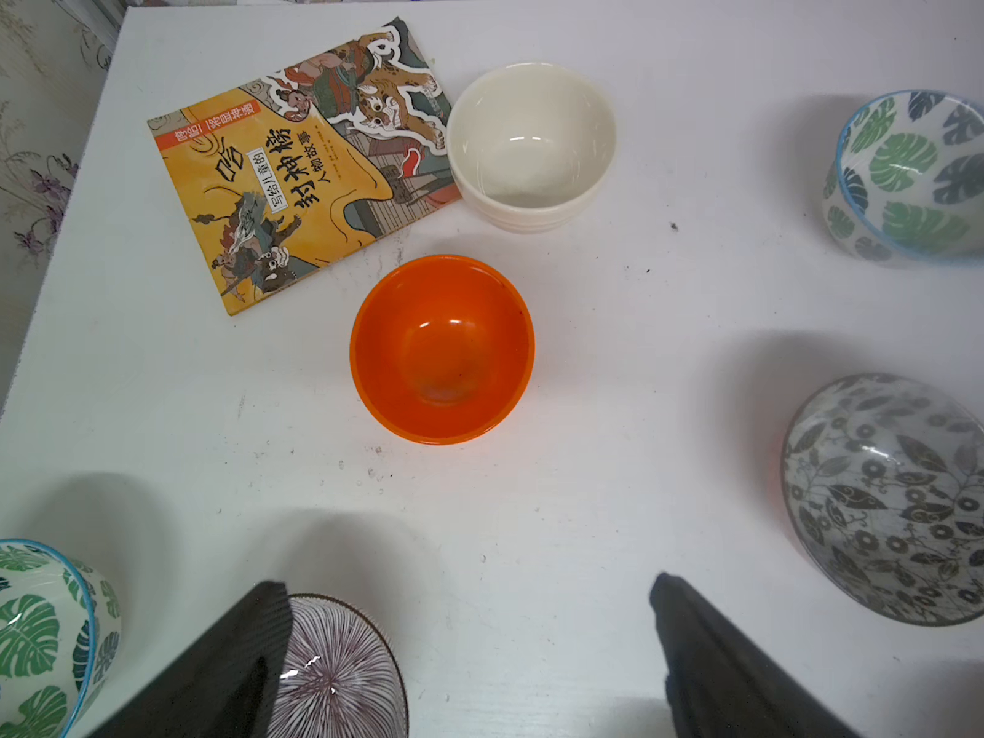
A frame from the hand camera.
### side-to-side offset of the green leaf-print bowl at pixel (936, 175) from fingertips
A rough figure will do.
33 cm to the right

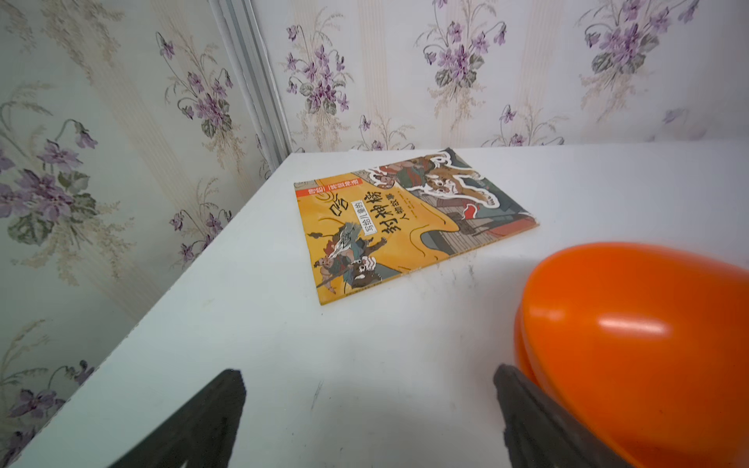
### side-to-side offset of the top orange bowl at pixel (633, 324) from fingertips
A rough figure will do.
15 cm to the right

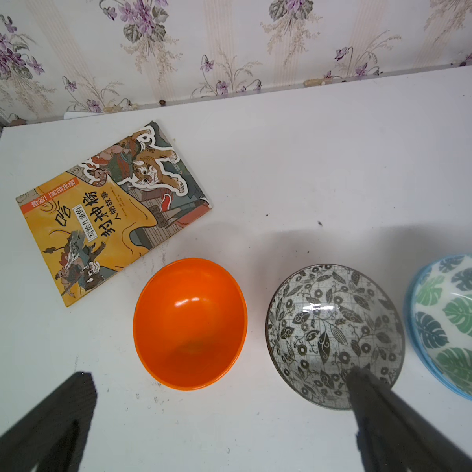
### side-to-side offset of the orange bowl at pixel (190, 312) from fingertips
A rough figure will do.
3 cm to the left

